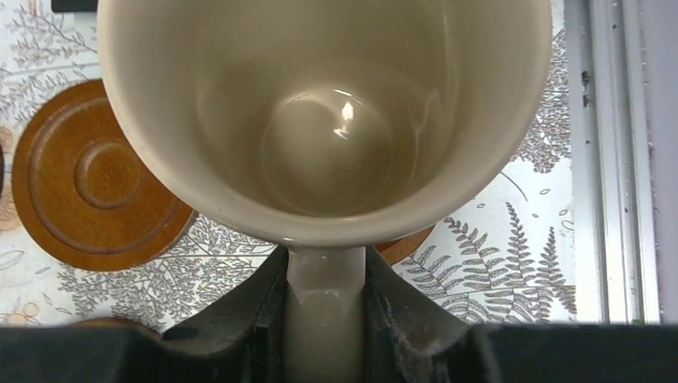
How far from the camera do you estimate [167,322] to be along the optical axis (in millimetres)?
262

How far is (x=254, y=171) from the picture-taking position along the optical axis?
0.158 meters

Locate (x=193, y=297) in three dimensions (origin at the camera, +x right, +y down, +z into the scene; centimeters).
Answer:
(-8.3, 6.1, 26.3)

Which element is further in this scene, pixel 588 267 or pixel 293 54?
pixel 588 267

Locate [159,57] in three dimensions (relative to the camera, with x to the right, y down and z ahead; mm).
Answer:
(-42, -31, 107)

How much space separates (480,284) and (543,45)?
0.192 m

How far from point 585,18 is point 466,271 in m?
0.164

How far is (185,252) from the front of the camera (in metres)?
0.264

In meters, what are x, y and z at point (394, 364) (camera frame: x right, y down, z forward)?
(0.008, 0.025, 0.068)

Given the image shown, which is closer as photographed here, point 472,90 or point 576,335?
point 576,335

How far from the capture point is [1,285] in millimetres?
263

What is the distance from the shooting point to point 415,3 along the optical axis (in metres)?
0.128

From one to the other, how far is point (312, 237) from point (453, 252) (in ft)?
0.634

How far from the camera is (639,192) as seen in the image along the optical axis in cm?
27.4

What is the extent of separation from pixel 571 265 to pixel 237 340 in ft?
0.800

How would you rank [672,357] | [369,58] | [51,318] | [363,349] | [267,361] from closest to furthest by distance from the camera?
[672,357] → [267,361] → [363,349] → [369,58] → [51,318]

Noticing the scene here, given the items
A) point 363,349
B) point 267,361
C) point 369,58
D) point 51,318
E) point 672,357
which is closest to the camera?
point 672,357

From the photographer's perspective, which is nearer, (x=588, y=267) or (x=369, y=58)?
(x=369, y=58)

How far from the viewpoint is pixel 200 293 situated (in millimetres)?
263

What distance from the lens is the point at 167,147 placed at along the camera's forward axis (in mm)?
97

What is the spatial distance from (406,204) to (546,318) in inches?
8.34

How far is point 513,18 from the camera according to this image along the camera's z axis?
0.331ft
